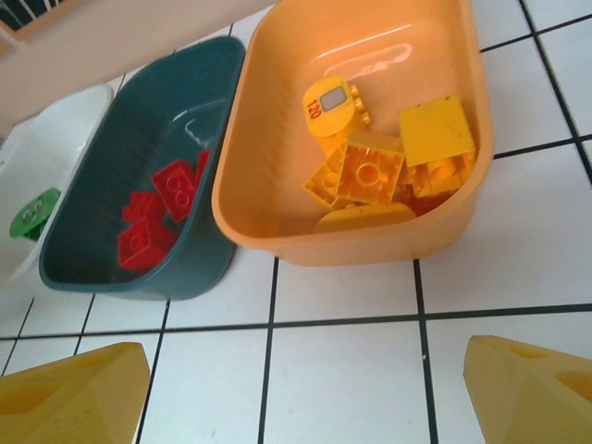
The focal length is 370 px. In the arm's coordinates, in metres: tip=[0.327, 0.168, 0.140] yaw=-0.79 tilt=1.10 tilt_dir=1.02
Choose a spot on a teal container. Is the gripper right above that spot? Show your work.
Teal container: at (169, 113)
Spot straight below the gripper: (410, 412)
Gap right in the image ≈ -0.201 m
Gap up in the image ≈ 0.309 m
Image right, in the arm's axes = (cos(yaw), sin(yaw)) = (cos(-0.79), sin(-0.79)) = (0.704, -0.710)
Image up, in the arm's axes = (-sin(yaw), cos(yaw)) = (0.710, 0.704)
Move = gap right × image right + gap up × image up = -0.201 × (0.704, -0.710) + 0.309 × (0.710, 0.704) = (0.078, 0.360) m
Target = tip + move = (0.327, 0.168) + (0.078, 0.360) = (0.405, 0.528) m
Length of the move = √(0.078² + 0.360²) = 0.368 m
Lined up (within 0.02 m)? 0.368 ≥ 0.02, so no
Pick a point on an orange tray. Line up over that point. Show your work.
Orange tray: at (408, 53)
Spot straight below the gripper: (410, 412)
Gap right in the image ≈ 0.052 m
Gap up in the image ≈ 0.265 m
Image right, in the arm's axes = (cos(yaw), sin(yaw)) = (cos(-0.79), sin(-0.79)) = (0.704, -0.710)
Image up, in the arm's axes = (-sin(yaw), cos(yaw)) = (0.710, 0.704)
Move = gap right × image right + gap up × image up = 0.052 × (0.704, -0.710) + 0.265 × (0.710, 0.704) = (0.225, 0.150) m
Target = tip + move = (0.327, 0.168) + (0.225, 0.150) = (0.552, 0.318) m
Length of the move = √(0.225² + 0.150²) = 0.270 m
Lined up to begin with (within 0.02 m)? 0.270 ≥ 0.02, so no
